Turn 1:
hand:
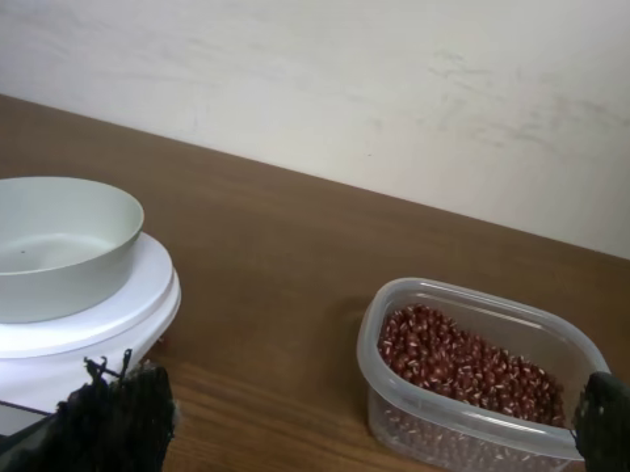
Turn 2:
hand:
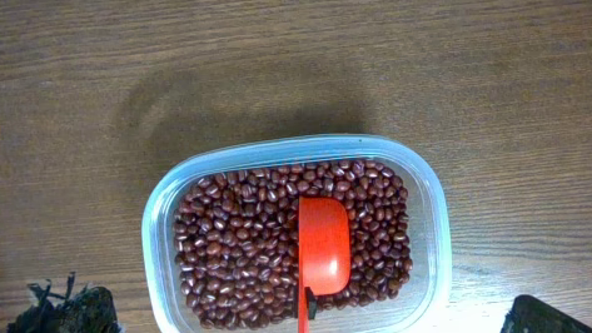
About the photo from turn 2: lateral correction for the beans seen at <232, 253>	left
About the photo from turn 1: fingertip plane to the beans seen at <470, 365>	5.7in
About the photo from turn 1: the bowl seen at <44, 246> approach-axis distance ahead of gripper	7.9in
